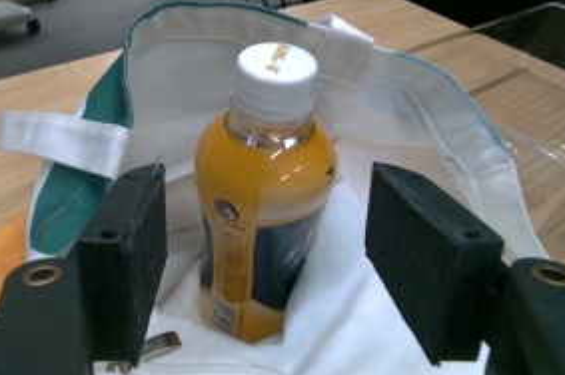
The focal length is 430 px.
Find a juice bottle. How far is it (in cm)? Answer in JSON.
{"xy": [262, 192], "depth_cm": 16.3}
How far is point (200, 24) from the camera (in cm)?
21.9
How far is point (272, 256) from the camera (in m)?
0.19
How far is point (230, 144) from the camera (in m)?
0.17
